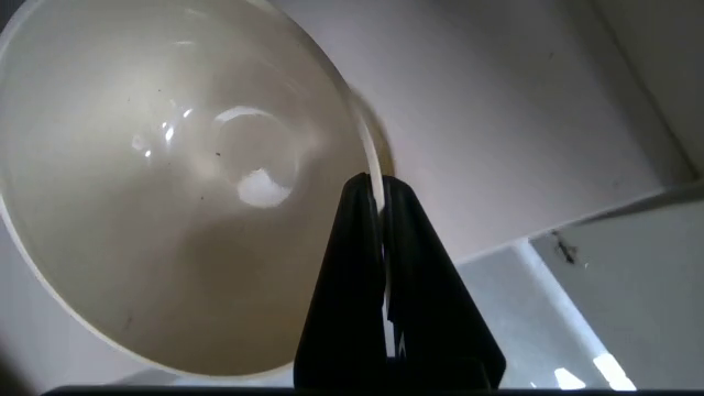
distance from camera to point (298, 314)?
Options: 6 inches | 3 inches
6 inches
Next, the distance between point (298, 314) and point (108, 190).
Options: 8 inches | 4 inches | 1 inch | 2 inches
4 inches
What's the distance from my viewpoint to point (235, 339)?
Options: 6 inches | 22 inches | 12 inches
6 inches
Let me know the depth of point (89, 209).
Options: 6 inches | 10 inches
6 inches
